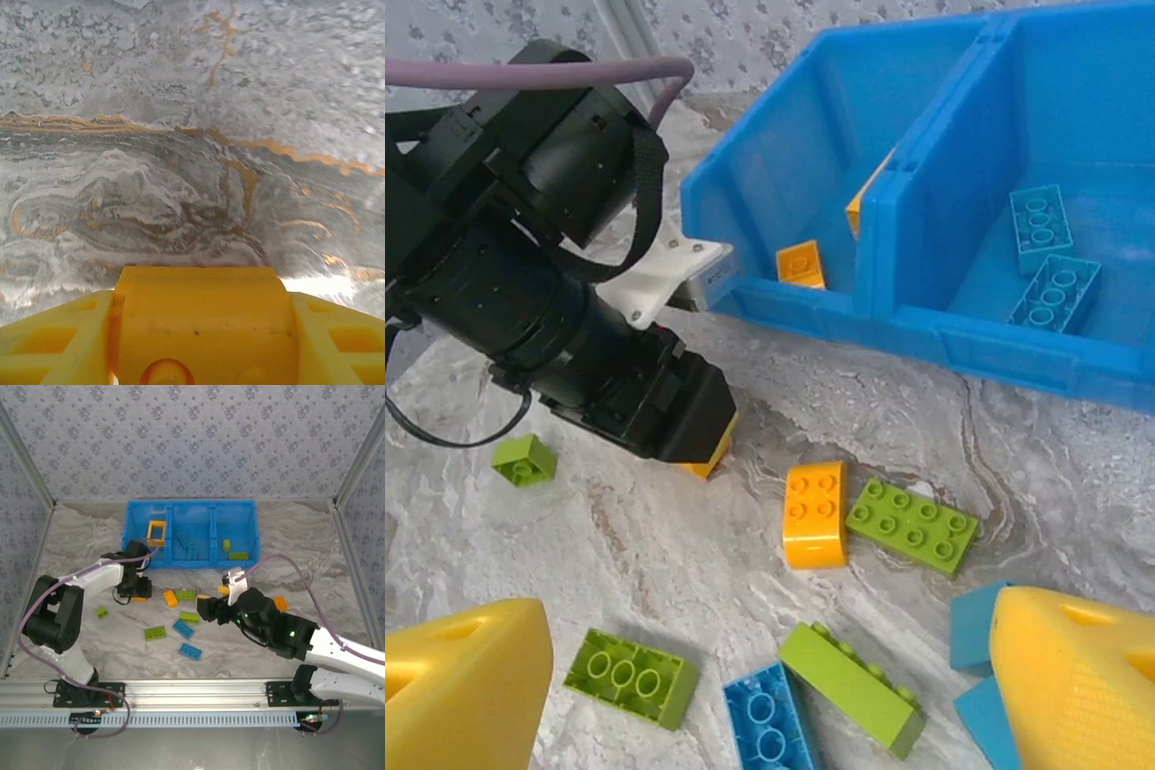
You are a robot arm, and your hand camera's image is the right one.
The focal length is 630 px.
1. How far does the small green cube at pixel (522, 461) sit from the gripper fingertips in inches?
about 15.2 in
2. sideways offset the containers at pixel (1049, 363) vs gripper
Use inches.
5.7 in to the right
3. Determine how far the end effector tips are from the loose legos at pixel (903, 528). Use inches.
about 9.8 in
